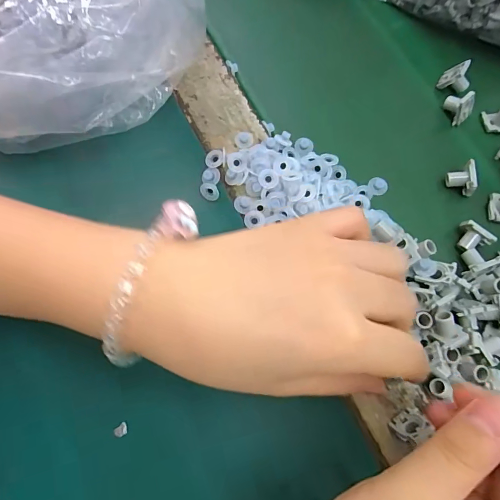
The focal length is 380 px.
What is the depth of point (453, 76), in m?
0.284
